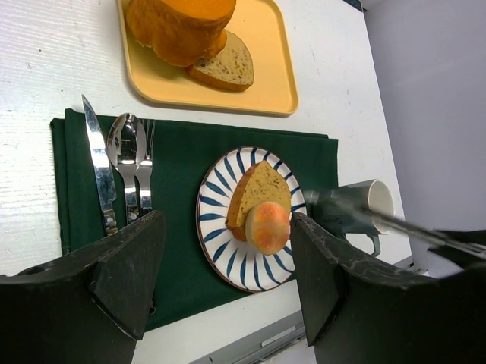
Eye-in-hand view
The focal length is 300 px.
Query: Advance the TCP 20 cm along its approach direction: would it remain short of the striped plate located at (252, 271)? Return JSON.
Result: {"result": false}
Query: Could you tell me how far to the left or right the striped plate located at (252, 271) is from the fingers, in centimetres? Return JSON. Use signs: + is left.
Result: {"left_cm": -2.6}
